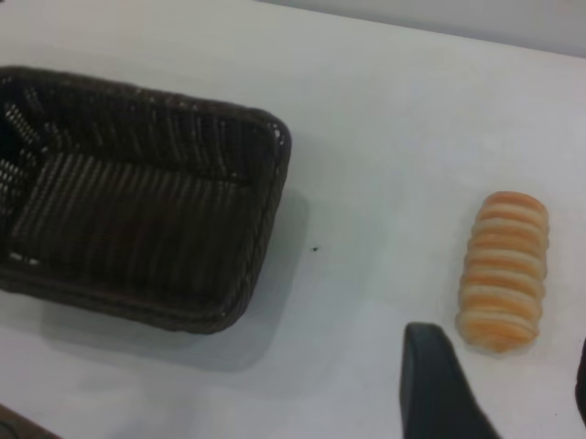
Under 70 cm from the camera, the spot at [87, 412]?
yes
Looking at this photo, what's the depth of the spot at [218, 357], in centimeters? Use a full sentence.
From the viewpoint of this photo, the spot at [218, 357] is 48.6 cm away.
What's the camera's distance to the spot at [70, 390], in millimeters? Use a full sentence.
The z-distance from the camera to the spot at [70, 390] is 490 mm.
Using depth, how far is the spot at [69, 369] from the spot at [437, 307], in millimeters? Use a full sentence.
The spot at [69, 369] and the spot at [437, 307] sit about 329 mm from each other.
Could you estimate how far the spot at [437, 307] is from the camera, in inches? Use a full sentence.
From the viewpoint of this photo, the spot at [437, 307] is 19.0 in away.
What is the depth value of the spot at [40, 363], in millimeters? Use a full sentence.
The spot at [40, 363] has a depth from the camera of 508 mm.
